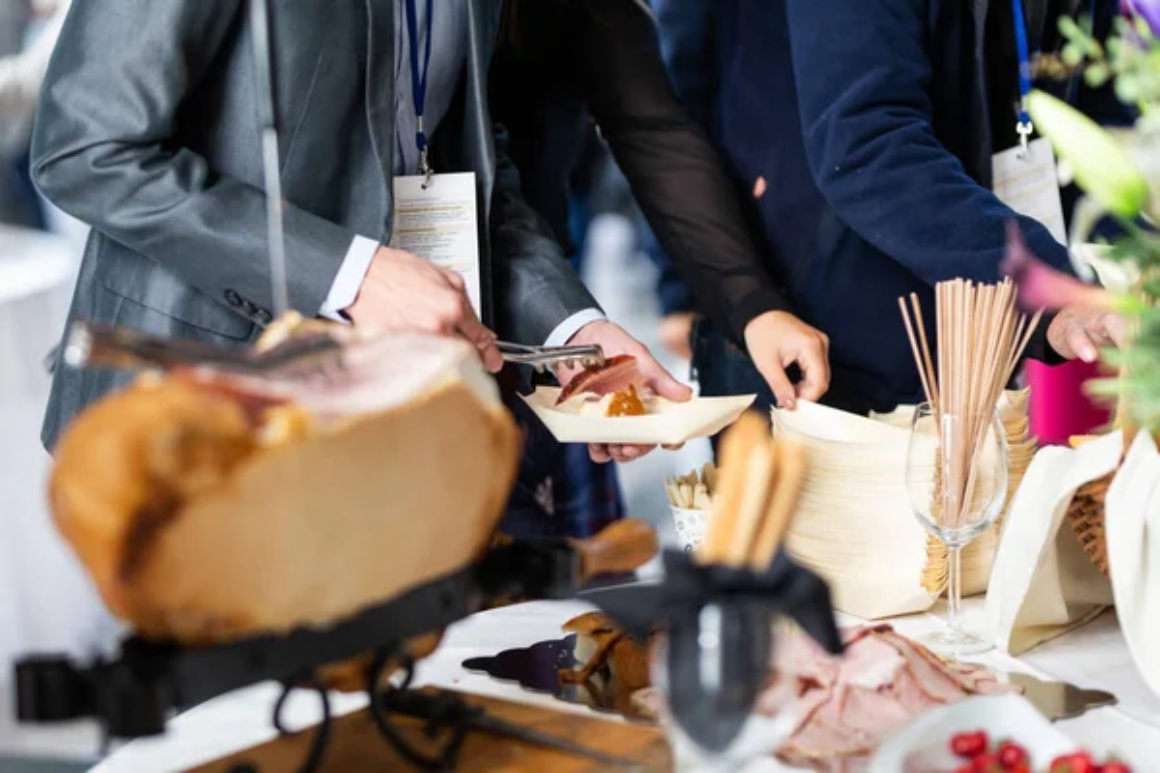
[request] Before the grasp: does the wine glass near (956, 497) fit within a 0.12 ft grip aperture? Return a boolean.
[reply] False
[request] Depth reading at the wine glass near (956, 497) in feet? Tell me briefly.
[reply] It's about 5.7 ft away.
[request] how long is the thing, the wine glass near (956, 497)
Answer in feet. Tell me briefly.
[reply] close to 0.6 ft
